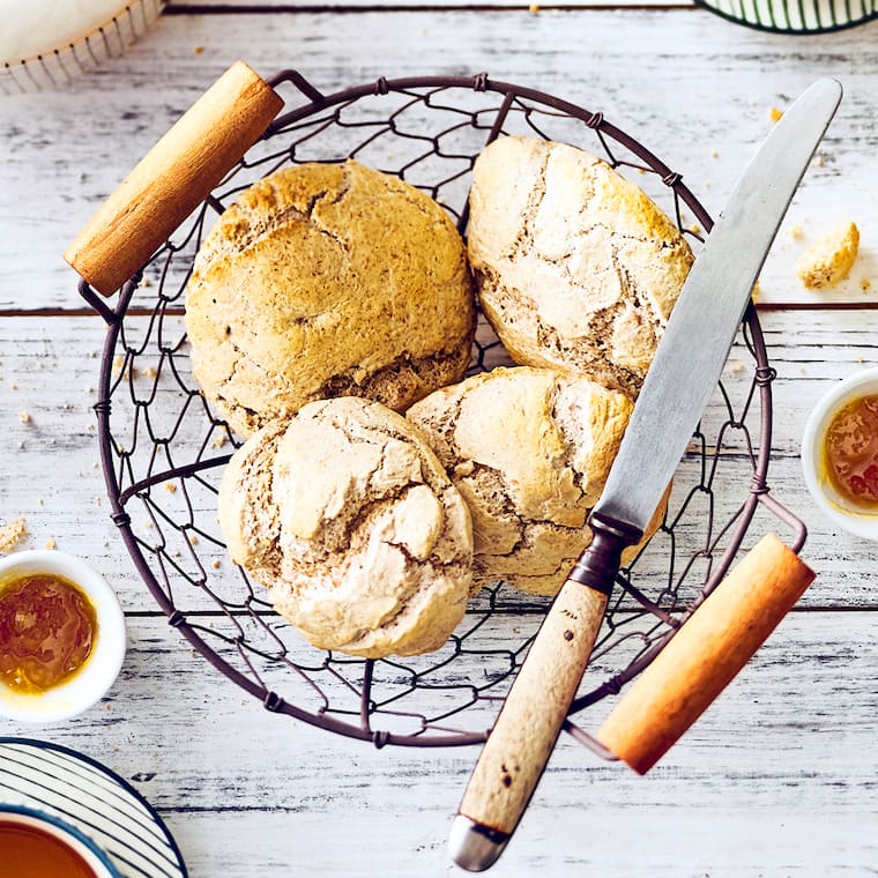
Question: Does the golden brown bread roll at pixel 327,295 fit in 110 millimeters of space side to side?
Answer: yes

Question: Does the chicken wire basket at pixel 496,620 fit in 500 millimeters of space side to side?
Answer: yes

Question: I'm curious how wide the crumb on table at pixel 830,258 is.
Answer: 15 millimeters, roughly.

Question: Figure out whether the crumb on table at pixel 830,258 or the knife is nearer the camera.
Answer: The knife, I think.

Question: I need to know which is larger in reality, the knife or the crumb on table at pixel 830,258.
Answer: Larger one: the knife.

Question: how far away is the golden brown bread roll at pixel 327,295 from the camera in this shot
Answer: It's 460 millimeters away.

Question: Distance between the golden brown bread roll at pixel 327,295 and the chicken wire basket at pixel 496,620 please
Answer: About 128 millimeters, straight-line.

